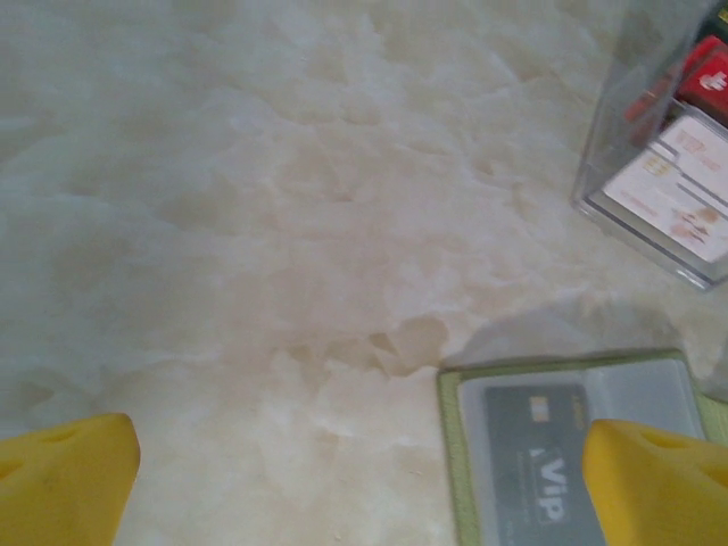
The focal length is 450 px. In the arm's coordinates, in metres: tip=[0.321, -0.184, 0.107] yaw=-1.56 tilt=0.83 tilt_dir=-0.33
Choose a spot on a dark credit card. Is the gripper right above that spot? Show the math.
Dark credit card: pixel (535, 456)
Going straight down, the gripper lands at: (278, 431)
Gap right in the image ≈ 0.112 m
Gap up in the image ≈ -0.010 m
Image right, in the arm's axes = (cos(yaw), sin(yaw)) = (cos(-1.56), sin(-1.56)) = (0.011, -1.000)
Image up, in the arm's axes = (-sin(yaw), cos(yaw)) = (1.000, 0.011)
Move = gap right × image right + gap up × image up = 0.112 × (0.011, -1.000) + (-0.010) × (1.000, 0.011) = (-0.009, -0.112) m
Goal = tip + move = (0.321, -0.184) + (-0.009, -0.112) = (0.312, -0.296) m
Distance to move = √((-0.009)² + (-0.112)²) = 0.112 m
Lined up (within 0.02 m)? 0.112 ≥ 0.02, so no
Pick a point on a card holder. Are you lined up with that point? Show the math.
Card holder: pixel (449, 479)
Going straight down, the gripper lands at: (278, 431)
Gap right in the image ≈ 0.075 m
Gap up in the image ≈ -0.020 m
Image right, in the arm's axes = (cos(yaw), sin(yaw)) = (cos(-1.56), sin(-1.56)) = (0.011, -1.000)
Image up, in the arm's axes = (-sin(yaw), cos(yaw)) = (1.000, 0.011)
Move = gap right × image right + gap up × image up = 0.075 × (0.011, -1.000) + (-0.020) × (1.000, 0.011) = (-0.019, -0.075) m
Goal = tip + move = (0.321, -0.184) + (-0.019, -0.075) = (0.302, -0.259) m
Distance to move = √((-0.019)² + (-0.075)²) = 0.077 m
Lined up (within 0.02 m)? 0.077 ≥ 0.02, so no
